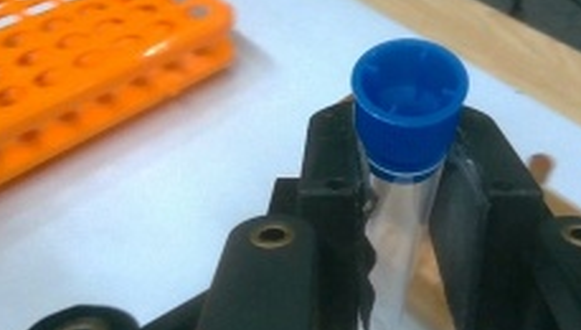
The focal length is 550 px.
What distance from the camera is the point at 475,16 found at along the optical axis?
1.435ft

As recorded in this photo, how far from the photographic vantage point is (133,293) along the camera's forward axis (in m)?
0.27

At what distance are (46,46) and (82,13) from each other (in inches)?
1.49

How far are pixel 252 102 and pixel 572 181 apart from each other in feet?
0.64

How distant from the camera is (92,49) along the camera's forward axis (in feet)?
1.04

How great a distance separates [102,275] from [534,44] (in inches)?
13.47

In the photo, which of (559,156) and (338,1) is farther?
(338,1)

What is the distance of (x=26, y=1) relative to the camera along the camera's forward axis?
34.8 centimetres

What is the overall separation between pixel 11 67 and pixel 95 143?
0.06m

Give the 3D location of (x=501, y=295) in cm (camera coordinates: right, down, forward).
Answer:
(3.0, 1.8, 7.7)

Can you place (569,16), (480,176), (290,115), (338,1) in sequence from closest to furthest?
(480,176), (290,115), (338,1), (569,16)

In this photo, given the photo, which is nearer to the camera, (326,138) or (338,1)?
(326,138)

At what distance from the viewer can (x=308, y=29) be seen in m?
0.40

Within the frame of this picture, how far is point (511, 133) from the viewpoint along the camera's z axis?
12.69 inches

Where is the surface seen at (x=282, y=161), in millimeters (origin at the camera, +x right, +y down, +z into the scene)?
(-4, -3, 318)

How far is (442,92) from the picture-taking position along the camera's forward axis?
0.07 metres

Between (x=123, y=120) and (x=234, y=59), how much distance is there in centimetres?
9.1

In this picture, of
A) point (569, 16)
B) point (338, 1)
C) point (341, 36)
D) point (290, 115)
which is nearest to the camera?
point (290, 115)

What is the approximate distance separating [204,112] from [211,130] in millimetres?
17

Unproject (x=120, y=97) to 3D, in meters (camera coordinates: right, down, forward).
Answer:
(-0.098, -0.040, 0.329)

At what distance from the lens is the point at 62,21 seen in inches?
13.27

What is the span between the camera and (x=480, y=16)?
43.7 cm

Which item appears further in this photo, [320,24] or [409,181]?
[320,24]
